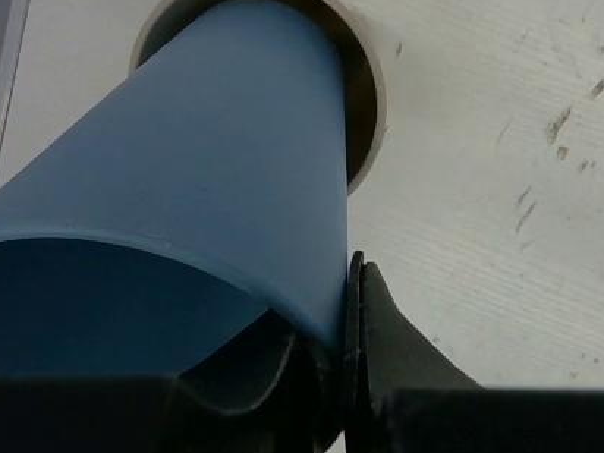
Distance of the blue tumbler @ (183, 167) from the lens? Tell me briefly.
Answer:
107 millimeters.
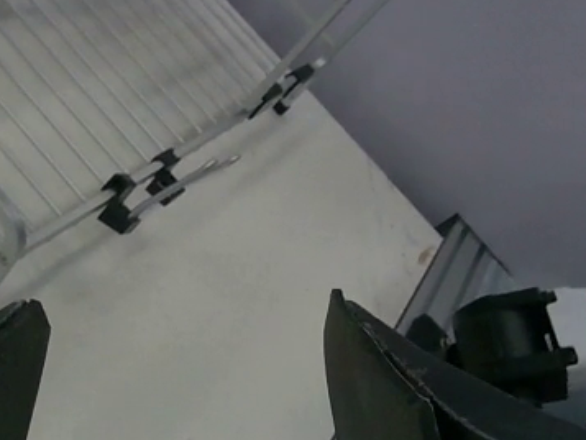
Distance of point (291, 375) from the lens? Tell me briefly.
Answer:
518 millimeters.
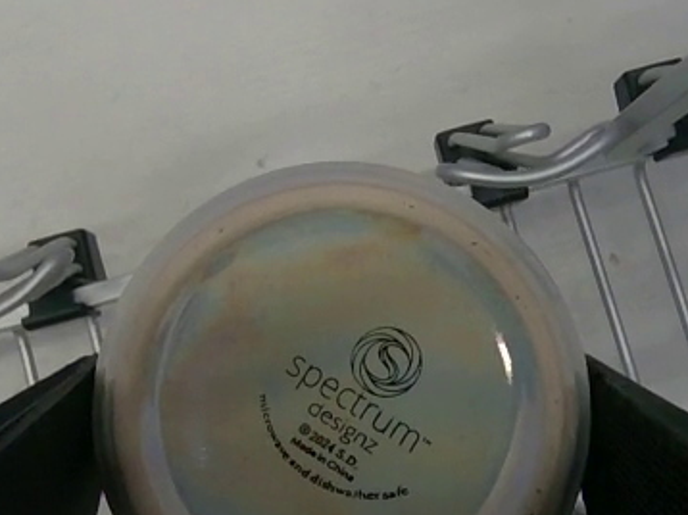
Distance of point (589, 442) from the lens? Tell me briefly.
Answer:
125 millimeters.
